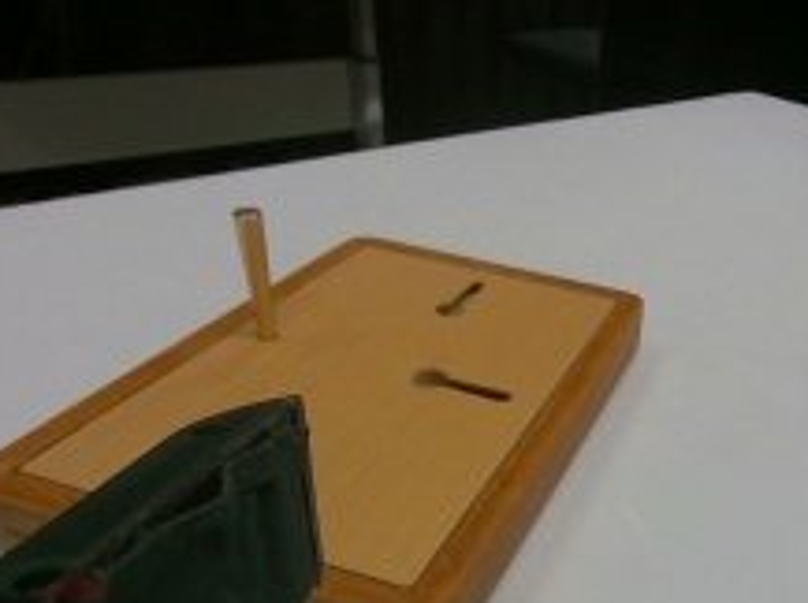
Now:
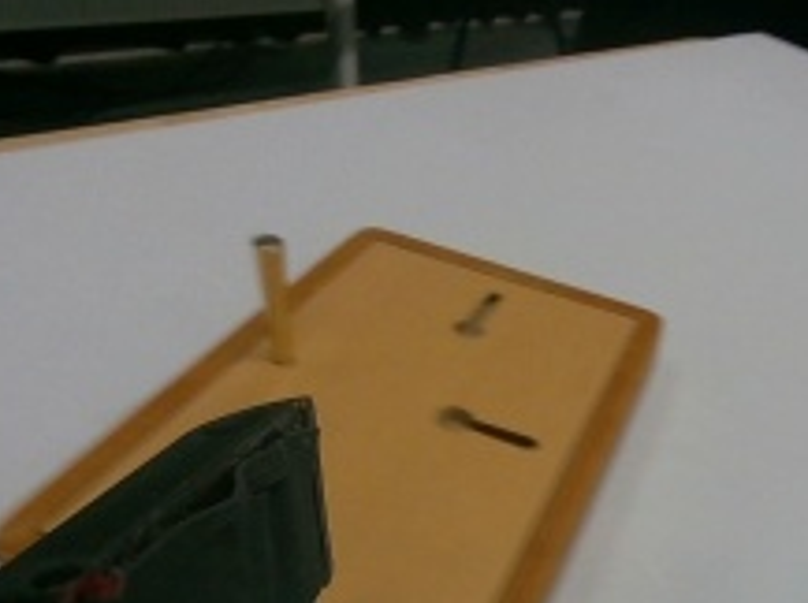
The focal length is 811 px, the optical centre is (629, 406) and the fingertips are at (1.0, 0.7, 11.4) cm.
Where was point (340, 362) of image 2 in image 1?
[322, 336]
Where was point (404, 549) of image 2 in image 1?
[371, 481]
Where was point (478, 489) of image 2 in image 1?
[451, 434]
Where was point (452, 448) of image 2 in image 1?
[427, 402]
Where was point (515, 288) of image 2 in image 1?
[499, 279]
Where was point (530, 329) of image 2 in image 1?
[511, 309]
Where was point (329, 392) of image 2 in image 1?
[310, 361]
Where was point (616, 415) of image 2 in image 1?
[592, 375]
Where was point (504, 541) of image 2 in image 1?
[473, 475]
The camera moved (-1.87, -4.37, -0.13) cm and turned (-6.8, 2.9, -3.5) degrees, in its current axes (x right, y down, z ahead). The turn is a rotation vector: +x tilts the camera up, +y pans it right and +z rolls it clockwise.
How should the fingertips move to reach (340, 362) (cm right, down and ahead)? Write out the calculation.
Same point in image 1: (322, 336)
Lens distortion: small
With the camera's turn undone = (322, 336) rotated by (6.8, -2.9, 3.5) degrees = (276, 214)
Shift in y = 214 - 362 = -148 px
Pixels from centre = 214 - 406 = -192 px
Depth = (focal length * move down - pixels from centre * move ahead) / shift = (811 * (-4.37) - (-192) * (-0.13)) / (-148) = (-3544.07 - 24.96) / (-148) = -3569.03 / (-148) = 24.1 cm
Right of the camera = (x - centre x) * depth / focal length = (340 - 629) * 24.1 / 811 = -8.6 cm
Down from the camera = (y - centre y) * depth / focal length = (362 - 406) * 24.1 / 811 = -1.3 cm
Offset = (right, down, depth) - fingertips = (-8.6, -1.3, 24.1) - (1.0, 0.7, 11.4) = (-9.6, -2.0, 12.7) cm
Between the fingers? no
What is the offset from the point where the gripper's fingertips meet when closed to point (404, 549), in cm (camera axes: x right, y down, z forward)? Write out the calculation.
Same point in image 1: (371, 481)
Lens distortion: small
With the camera's turn undone = (371, 481) rotated by (6.8, -2.9, 3.5) degrees = (325, 368)
Shift in y = 368 - 549 = -181 px
Pixels from centre = 368 - 406 = -38 px
Depth = (focal length * move down - pixels from centre * move ahead) / shift = (811 * (-4.37) - (-38) * (-0.13)) / (-181) = (-3544.07 - 4.94) / (-181) = -3549.01 / (-181) = 19.6 cm
Right of the camera = (x - centre x) * depth / focal length = (404 - 629) * 19.6 / 811 = -5.4 cm
Down from the camera = (y - centre y) * depth / focal length = (549 - 406) * 19.6 / 811 = 3.5 cm
Offset = (right, down, depth) - fingertips = (-5.4, 3.5, 19.6) - (1.0, 0.7, 11.4) = (-6.4, 2.8, 8.2) cm
Between the fingers? no
